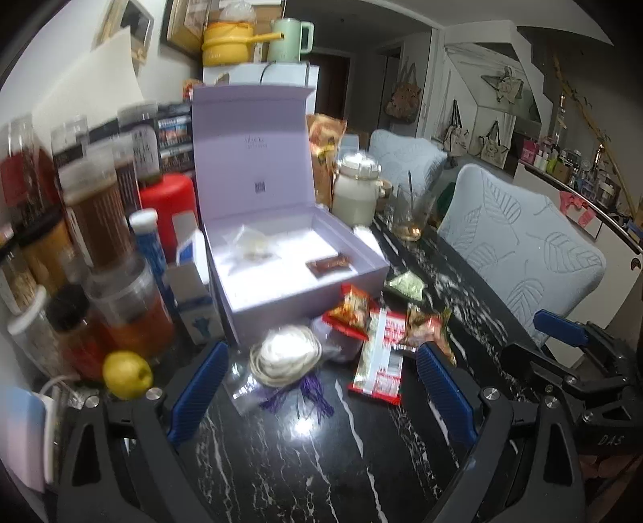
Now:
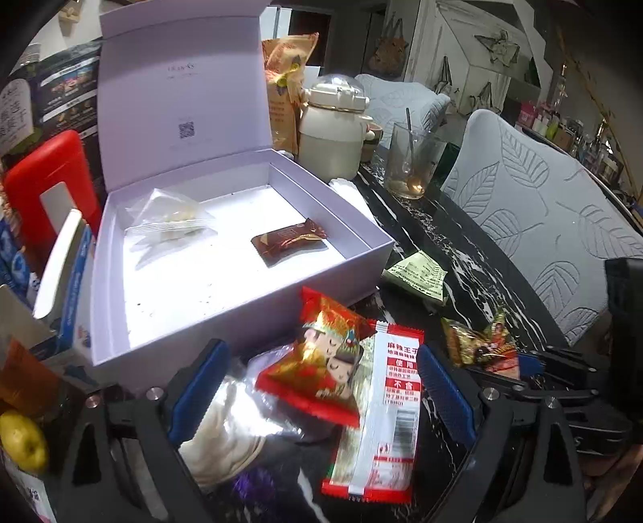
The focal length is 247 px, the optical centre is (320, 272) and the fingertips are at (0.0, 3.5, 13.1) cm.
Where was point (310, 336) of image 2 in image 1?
[346, 298]
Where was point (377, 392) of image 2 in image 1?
[379, 342]
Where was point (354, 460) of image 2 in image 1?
[366, 374]
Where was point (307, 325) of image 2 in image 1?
[344, 294]
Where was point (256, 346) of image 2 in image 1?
[314, 314]
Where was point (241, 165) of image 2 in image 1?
[295, 214]
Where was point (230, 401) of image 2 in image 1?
[303, 333]
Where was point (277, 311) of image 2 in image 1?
[328, 294]
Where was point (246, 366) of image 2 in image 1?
[311, 320]
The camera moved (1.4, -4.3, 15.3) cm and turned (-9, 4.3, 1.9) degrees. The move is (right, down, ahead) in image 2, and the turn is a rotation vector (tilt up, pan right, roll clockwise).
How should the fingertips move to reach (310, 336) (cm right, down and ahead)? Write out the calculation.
In image 1: (346, 298)
Lens distortion: small
Without the rotation = (346, 298) rotated by (9, -4.3, -1.9) degrees = (327, 258)
Parallax in y = 258 − 336 = -78 px
Pixels from centre = 258 − 272 = -14 px
Depth = (focal length × move down − pixels from centre × move ahead) / parallax = (247 × (-4.3) − (-14) × 15.3) / (-78) = (-1062.1 − (-214.2)) / (-78) = -847.9 / (-78) = 10.9 cm
Right of the camera = (x − centre x) × depth / focal length = (310 − 320) × 10.9 / 247 = -0.4 cm
Down from the camera = (y − centre y) × depth / focal length = (336 − 272) × 10.9 / 247 = 2.8 cm
Offset = (right, down, depth) − fingertips = (-0.4, 2.8, 10.9) − (0.0, 3.5, 13.1) = (-0.4, -0.7, -2.2) cm
Between the fingers? maybe
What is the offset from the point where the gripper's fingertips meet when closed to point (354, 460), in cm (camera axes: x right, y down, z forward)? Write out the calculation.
In image 1: (366, 374)
Lens distortion: too large to triangulate
Depth ≈ 11.4 cm
Right of the camera ≈ 2.0 cm
Down from the camera ≈ 11.2 cm
Offset = (right, down, depth) − fingertips = (2.0, 11.2, 11.4) − (0.0, 3.5, 13.1) = (2.0, 7.7, -1.7) cm
Between the fingers? no
